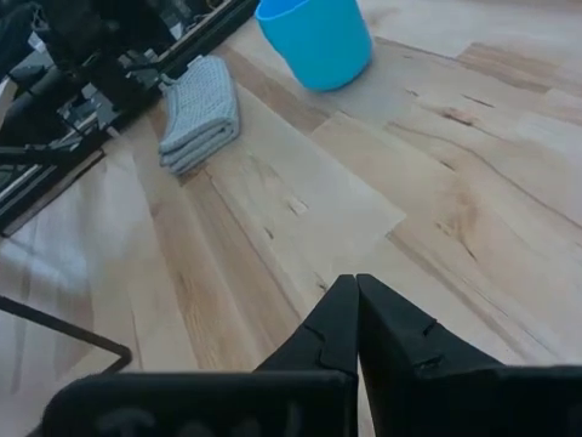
Q1. Relative to the gripper's current aim, how far over and up or down is the blue mug?
A1. Needs 1.0 centimeters left and 8.4 centimeters up to point at the blue mug.

Q2. how far is the blue mug in front of gripper along the direction its pointing
A2. The blue mug is 28.0 centimeters ahead.

